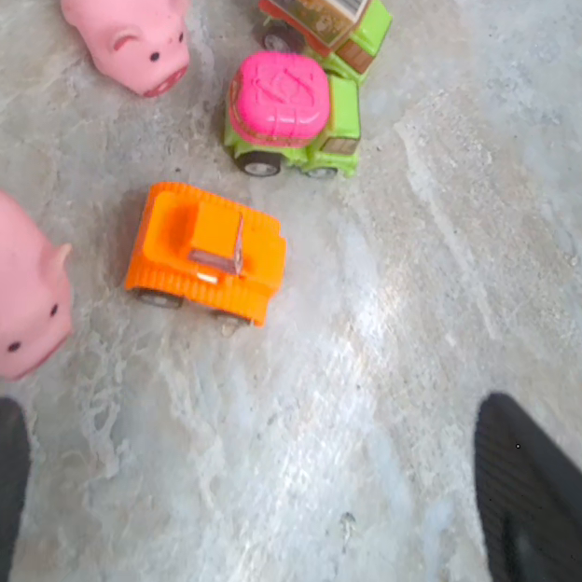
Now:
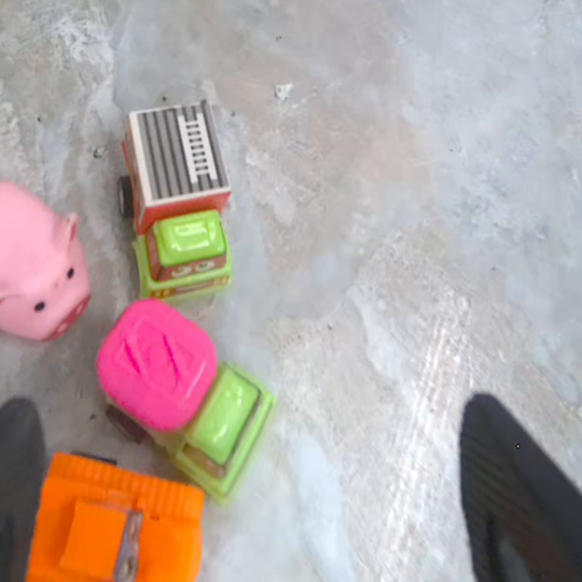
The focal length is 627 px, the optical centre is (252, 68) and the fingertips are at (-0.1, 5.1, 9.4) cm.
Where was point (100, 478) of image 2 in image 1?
[209, 195]
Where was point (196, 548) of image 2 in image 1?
[282, 264]
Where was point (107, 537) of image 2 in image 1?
[226, 229]
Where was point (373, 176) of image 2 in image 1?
[424, 39]
